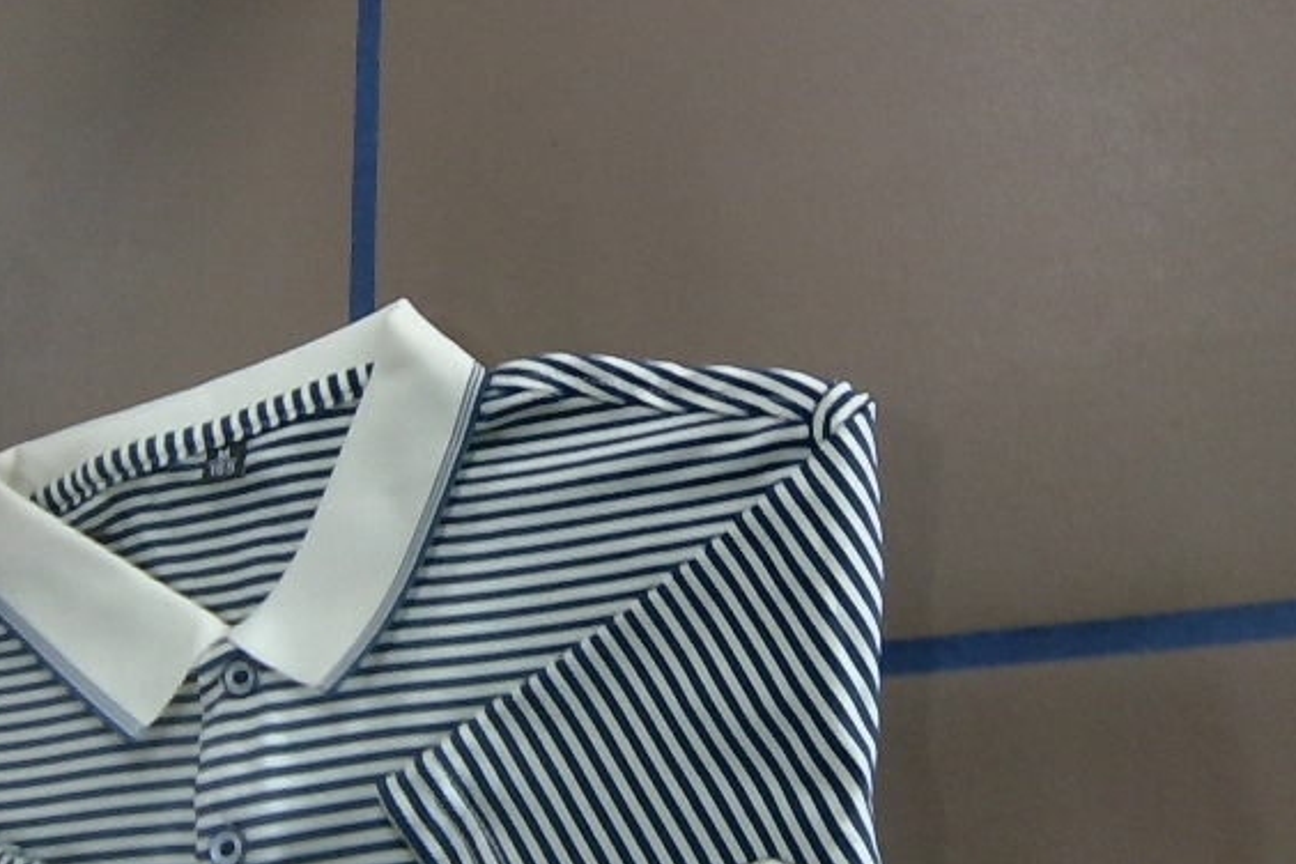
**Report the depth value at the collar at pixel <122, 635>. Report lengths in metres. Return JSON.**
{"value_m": 0.345}

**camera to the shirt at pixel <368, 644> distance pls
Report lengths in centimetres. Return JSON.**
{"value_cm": 32.8}

